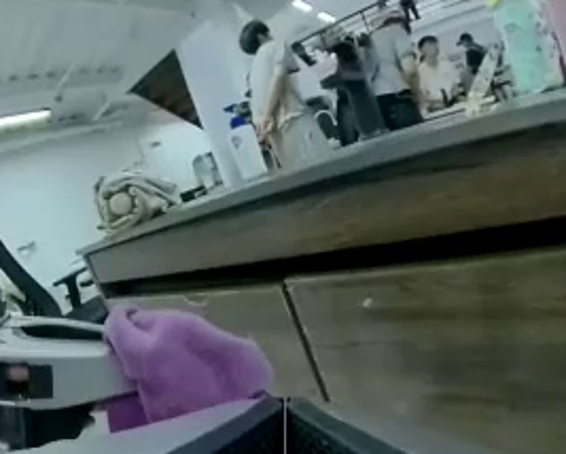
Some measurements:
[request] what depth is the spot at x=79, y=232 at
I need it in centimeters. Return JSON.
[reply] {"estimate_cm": 453.6}
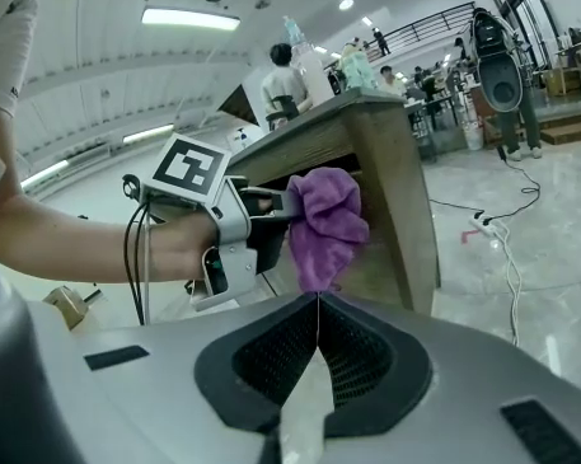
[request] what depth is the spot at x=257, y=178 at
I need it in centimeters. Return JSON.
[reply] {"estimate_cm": 32.2}
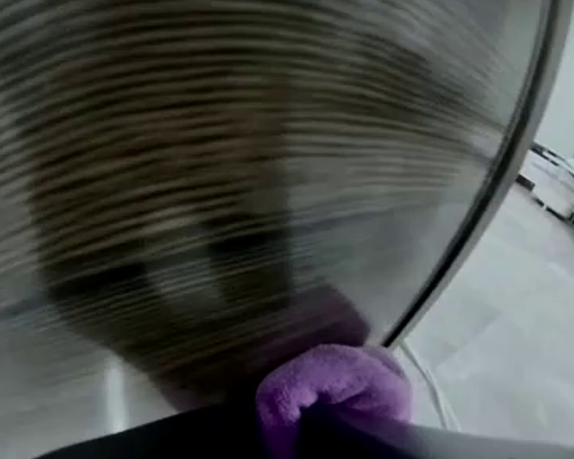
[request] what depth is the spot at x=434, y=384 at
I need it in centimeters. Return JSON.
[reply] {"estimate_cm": 34.2}
